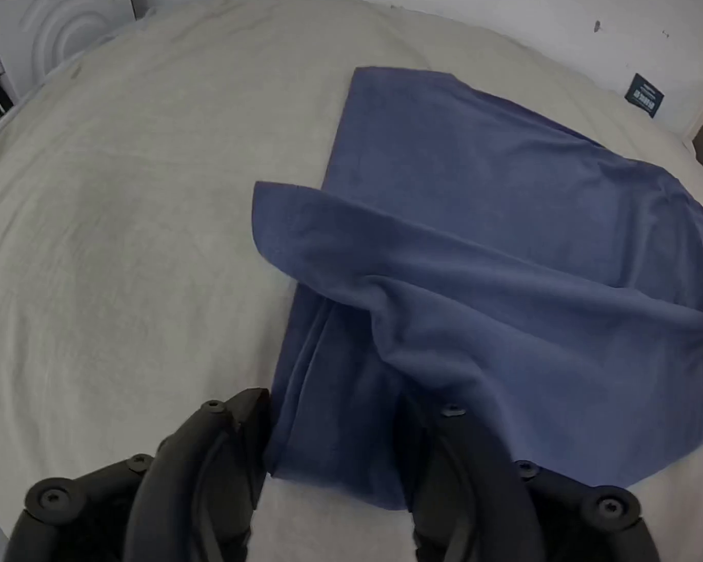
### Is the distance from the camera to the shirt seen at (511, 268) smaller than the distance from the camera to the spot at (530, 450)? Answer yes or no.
no

